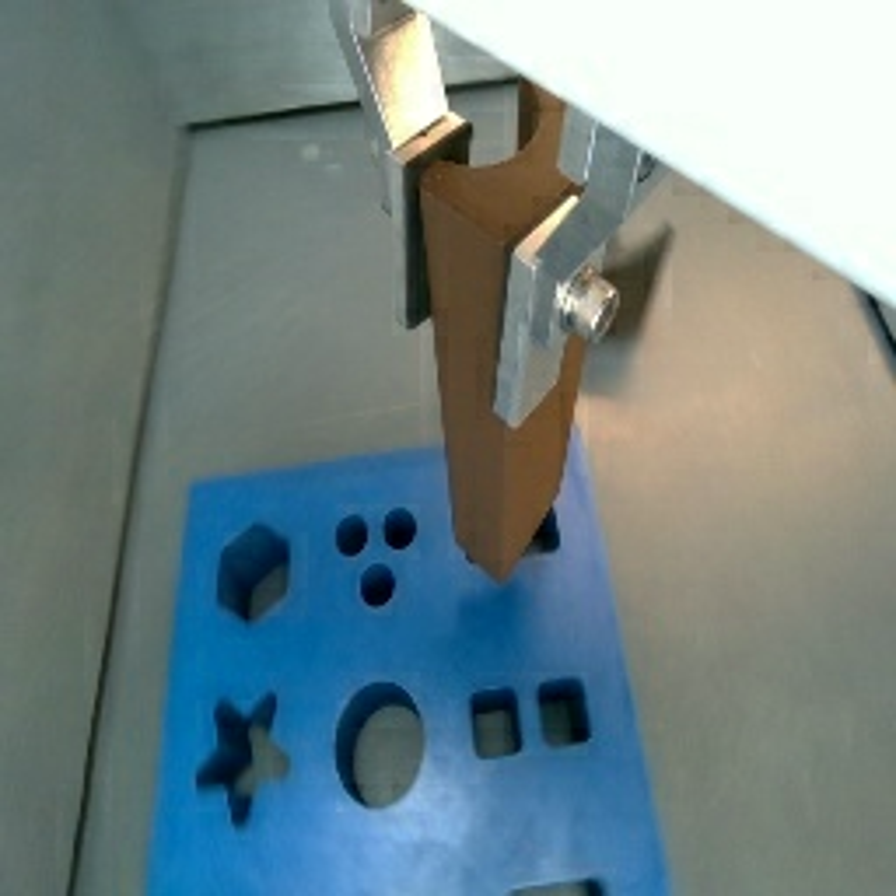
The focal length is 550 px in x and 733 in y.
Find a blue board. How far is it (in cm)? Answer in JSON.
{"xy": [358, 624], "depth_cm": 28.3}
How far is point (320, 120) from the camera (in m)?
0.51
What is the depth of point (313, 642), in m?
0.28
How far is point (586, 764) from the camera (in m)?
0.25
